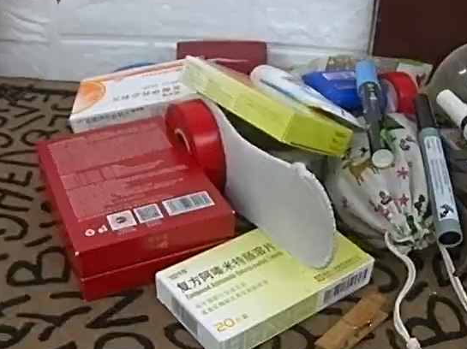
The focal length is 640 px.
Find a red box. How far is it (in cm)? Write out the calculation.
Pixel: (132, 197)
Edges: (56, 224), (214, 181)
Size in pixels = sqrt((214 - 56)**2 + (224 - 181)**2) = 164 px
True size ~ 10.4 cm
Depth = focal length * true size / size in pixels = 640 * 10.4 / 164 = 40.6 cm
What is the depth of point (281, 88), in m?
0.491
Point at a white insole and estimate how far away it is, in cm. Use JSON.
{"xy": [278, 197], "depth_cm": 37.8}
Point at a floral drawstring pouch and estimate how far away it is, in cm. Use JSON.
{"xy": [380, 184], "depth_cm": 41.4}
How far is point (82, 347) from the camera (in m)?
0.349
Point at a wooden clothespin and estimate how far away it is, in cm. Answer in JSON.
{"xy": [352, 327], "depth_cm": 35.9}
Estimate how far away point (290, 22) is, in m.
0.589
